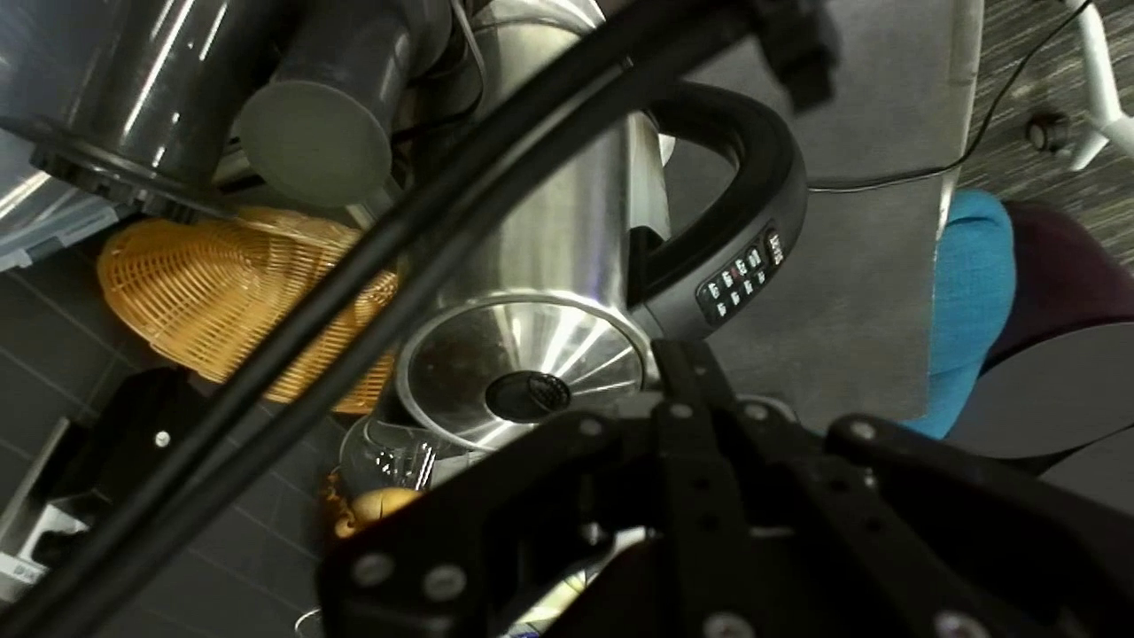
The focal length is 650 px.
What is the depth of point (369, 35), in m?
0.284
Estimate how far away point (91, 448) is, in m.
0.416
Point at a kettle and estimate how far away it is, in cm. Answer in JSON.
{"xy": [577, 284], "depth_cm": 26.0}
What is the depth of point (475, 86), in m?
0.347
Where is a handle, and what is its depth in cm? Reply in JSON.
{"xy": [698, 276], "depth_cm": 27.0}
